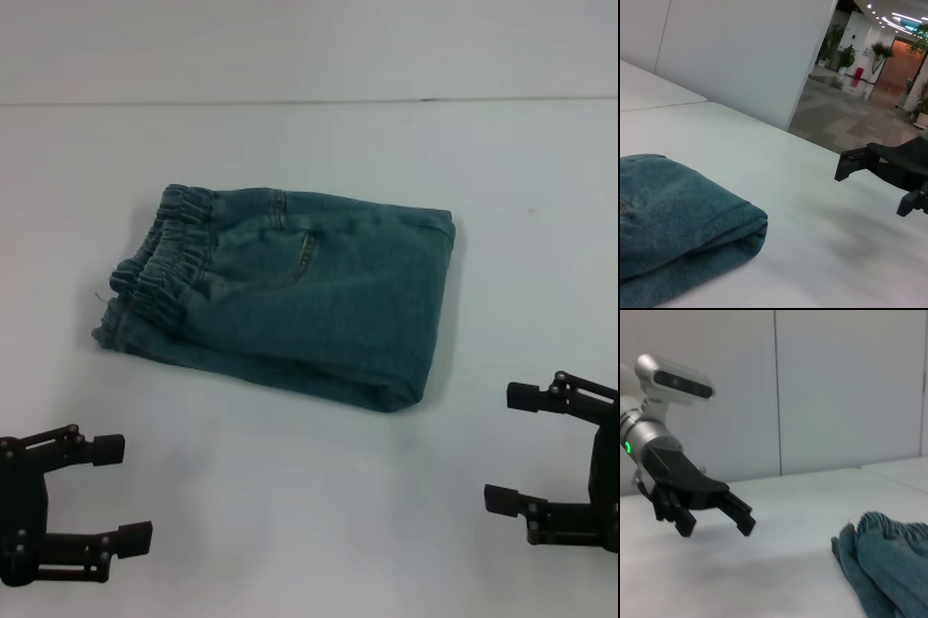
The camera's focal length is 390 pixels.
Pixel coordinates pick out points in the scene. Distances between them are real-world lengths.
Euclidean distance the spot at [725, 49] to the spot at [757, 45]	8.5 centimetres
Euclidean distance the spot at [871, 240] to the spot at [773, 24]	58.2 centimetres
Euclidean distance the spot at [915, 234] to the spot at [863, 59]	497.4 centimetres
